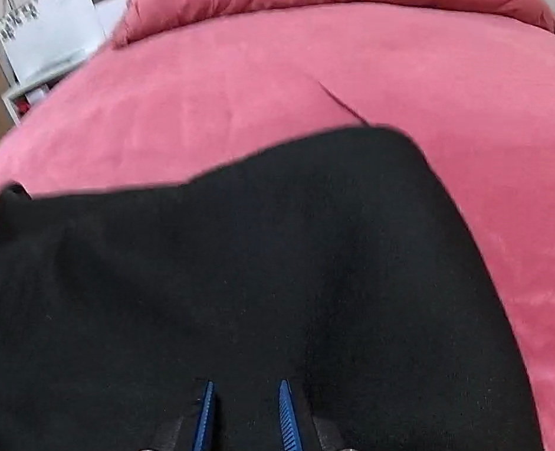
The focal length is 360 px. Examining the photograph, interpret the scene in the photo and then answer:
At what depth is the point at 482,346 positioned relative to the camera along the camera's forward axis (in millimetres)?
97

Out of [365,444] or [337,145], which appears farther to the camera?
[337,145]

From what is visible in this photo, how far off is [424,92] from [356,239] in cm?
26.7

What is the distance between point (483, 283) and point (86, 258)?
16.3 centimetres

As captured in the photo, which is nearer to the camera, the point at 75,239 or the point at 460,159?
the point at 75,239

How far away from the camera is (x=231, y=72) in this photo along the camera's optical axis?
0.429 m

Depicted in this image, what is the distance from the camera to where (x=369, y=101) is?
0.307 m

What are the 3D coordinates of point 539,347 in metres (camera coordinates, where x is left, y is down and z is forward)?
(-0.120, 0.047, 0.126)

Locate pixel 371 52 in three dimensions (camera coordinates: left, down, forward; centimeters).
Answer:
(-12.8, -23.8, 44.5)

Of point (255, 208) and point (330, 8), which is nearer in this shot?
point (255, 208)

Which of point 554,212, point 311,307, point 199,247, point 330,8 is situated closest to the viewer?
point 311,307

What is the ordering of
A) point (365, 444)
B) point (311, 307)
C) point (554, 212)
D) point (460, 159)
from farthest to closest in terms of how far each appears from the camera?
point (460, 159), point (554, 212), point (311, 307), point (365, 444)

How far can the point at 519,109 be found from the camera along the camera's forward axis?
299 mm

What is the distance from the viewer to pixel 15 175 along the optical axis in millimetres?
348

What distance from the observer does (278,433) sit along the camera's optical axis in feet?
0.290

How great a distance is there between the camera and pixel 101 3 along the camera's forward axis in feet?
4.605

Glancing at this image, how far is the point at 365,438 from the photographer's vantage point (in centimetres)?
8.5

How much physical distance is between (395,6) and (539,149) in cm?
87.0

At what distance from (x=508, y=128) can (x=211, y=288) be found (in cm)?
29.0

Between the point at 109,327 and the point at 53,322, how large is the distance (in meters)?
0.032

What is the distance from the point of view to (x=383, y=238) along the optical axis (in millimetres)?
127

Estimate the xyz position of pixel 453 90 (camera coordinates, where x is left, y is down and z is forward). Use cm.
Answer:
(-18.3, -14.8, 33.2)
